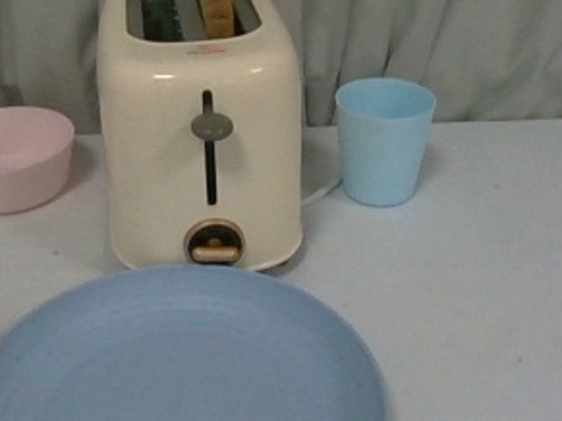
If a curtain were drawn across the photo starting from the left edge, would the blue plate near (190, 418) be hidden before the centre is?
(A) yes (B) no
A
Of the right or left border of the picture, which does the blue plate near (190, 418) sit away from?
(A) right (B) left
A
